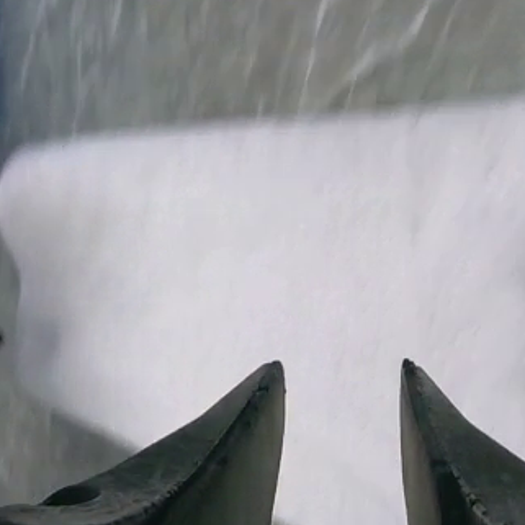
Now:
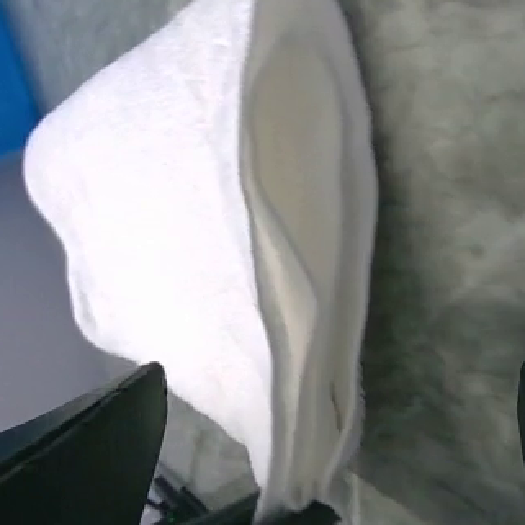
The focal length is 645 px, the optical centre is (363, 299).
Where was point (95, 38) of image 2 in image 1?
[148, 84]
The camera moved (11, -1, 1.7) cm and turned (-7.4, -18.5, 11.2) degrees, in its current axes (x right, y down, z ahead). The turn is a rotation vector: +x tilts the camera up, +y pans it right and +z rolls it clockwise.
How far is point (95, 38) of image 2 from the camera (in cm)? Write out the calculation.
Same point in image 1: (148, 84)
Lens distortion: small
Without the rotation = (148, 84) rotated by (7.4, 18.5, -11.2) degrees = (313, 30)
Shift in x = 313 - 95 = 218 px
Pixels from centre = 313 - 363 = -50 px
Depth = (focal length * move right - pixels from centre * move ahead) / shift = (645 * 11 - (-50) * 1.7) / 218 = (7095 - (-85)) / 218 = 7180 / 218 = 32.9 cm
